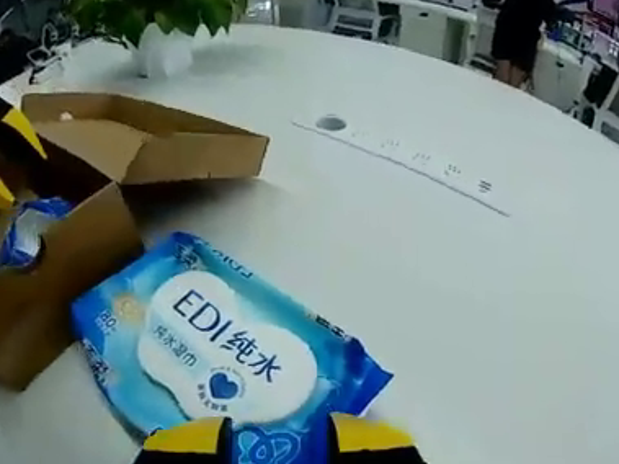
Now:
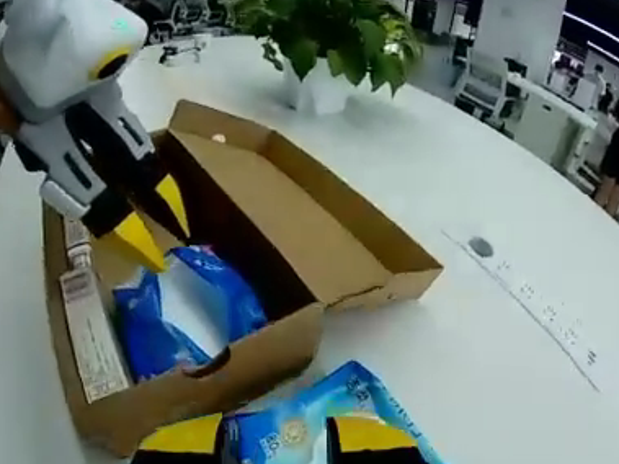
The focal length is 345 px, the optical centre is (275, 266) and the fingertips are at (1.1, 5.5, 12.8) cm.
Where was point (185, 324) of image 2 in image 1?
[30, 248]
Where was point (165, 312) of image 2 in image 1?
[15, 245]
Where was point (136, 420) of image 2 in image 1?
out of view
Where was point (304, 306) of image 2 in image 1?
[101, 188]
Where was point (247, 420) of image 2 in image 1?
[79, 302]
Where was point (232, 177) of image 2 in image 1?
[72, 137]
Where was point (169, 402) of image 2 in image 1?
[17, 303]
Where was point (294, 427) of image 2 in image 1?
[127, 302]
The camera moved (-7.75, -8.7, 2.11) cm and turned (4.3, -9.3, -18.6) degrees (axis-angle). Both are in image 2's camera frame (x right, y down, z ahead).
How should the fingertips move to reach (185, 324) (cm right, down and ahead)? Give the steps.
Same point in image 1: (30, 248)
Lens distortion: too large to triangulate
Depth by eye ≈ 22.0 cm
Right of the camera ≈ -6.0 cm
Down from the camera ≈ 3.8 cm
From the fingertips = (right, down, depth) - fingertips = (-6.0, 3.8, 22.0) - (1.1, 5.5, 12.8) = (-7.1, -1.7, 9.2) cm
Between the fingers? no
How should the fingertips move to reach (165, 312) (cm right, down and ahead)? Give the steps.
Same point in image 1: (15, 245)
Lens distortion: too large to triangulate
Depth by eye ≈ 22.1 cm
Right of the camera ≈ -7.4 cm
Down from the camera ≈ 3.1 cm
From the fingertips = (right, down, depth) - fingertips = (-7.4, 3.1, 22.1) - (1.1, 5.5, 12.8) = (-8.5, -2.4, 9.3) cm
Between the fingers? no
